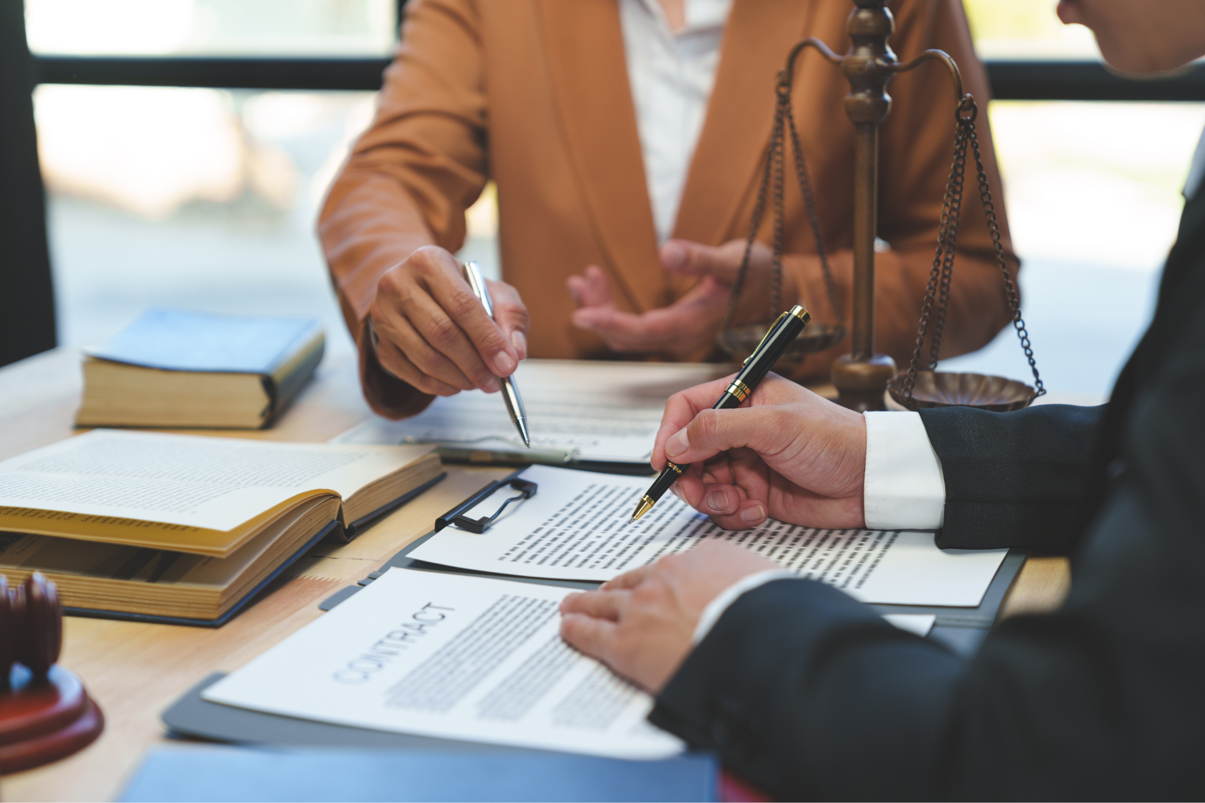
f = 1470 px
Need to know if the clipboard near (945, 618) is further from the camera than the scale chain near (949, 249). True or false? False.
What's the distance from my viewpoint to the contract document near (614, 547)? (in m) The camera is 0.733 m from the contract document near (614, 547).
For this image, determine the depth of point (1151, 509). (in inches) 20.0 in, roughly.
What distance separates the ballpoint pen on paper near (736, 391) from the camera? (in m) That's 0.761 m.
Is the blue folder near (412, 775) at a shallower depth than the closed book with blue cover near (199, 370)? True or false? True.
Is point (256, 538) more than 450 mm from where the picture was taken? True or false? True.
